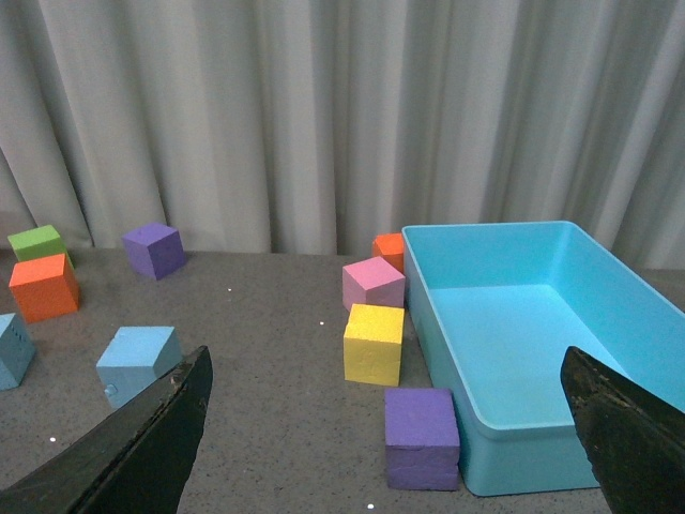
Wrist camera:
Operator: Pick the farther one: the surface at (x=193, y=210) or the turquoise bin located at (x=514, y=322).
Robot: The surface at (x=193, y=210).
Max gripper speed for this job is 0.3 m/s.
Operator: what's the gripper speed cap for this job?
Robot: The gripper speed is capped at 0.3 m/s.
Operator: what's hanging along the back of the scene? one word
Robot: curtain
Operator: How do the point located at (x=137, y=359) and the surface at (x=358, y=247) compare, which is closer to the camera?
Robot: The point located at (x=137, y=359).
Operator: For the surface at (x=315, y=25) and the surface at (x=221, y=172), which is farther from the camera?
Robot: The surface at (x=221, y=172).
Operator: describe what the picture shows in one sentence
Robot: Several colored blocks sit on a dark speckled surface beside an empty light blue bin, with a grey curtain behind and two black gripper fingers in the foreground.
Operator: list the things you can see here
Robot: colored blocks, blue bin, curtain, black gripper fingers
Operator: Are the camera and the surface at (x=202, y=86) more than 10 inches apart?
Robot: Yes.
